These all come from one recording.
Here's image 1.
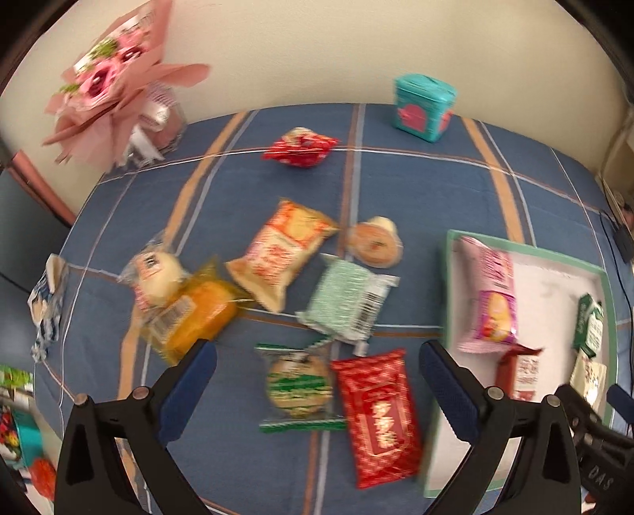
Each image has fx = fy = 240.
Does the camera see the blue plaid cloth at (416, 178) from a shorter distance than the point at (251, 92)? yes
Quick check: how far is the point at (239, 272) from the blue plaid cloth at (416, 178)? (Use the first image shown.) Roughly 22.3 centimetres in a straight line.
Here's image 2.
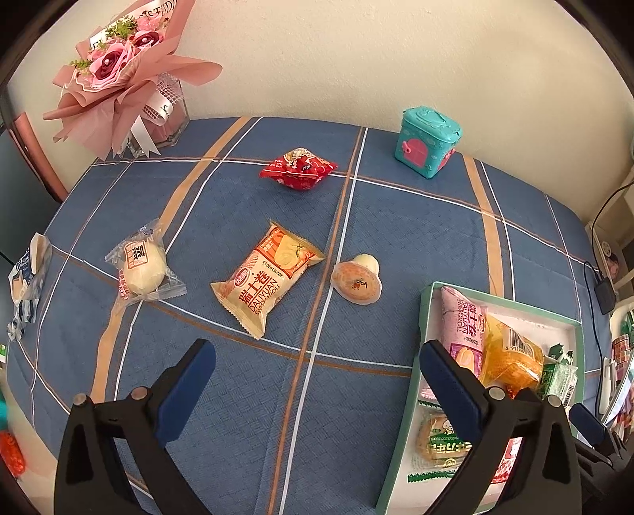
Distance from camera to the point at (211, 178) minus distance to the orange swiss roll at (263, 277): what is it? by 10.0 centimetres
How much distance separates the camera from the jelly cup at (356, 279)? Approximately 21.3 centimetres.
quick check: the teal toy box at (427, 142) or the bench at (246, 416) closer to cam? The bench.
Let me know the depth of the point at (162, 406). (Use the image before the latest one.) About 5.7 centimetres from the camera.
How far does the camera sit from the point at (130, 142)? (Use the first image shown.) I'd estimate 28.3 centimetres.
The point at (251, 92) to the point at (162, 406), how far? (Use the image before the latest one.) Close to 53.2 centimetres.
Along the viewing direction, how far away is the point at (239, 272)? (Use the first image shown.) About 20.7 centimetres from the camera.
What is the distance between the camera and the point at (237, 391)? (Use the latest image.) The point at (237, 391) sits about 18.9 centimetres away.
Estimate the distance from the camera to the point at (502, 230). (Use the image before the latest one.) Around 21.7 centimetres.
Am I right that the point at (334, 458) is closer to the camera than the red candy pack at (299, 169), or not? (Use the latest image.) yes
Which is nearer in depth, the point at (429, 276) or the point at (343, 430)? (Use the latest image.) The point at (343, 430) sits closer.
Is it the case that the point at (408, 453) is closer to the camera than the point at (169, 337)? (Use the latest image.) yes
